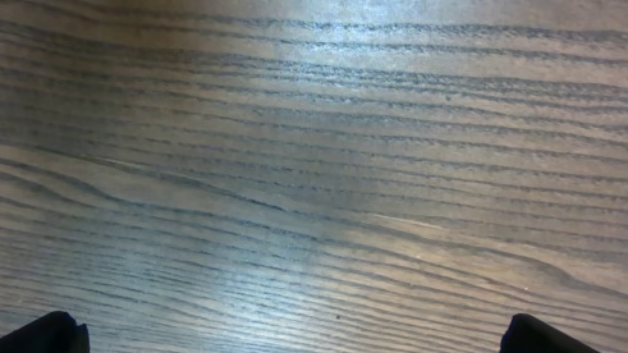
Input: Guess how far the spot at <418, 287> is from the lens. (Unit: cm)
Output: Approx. 18.5 centimetres
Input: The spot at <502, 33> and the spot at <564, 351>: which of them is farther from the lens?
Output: The spot at <502, 33>
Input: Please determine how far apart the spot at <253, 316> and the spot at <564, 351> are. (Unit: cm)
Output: Approx. 12.7 centimetres
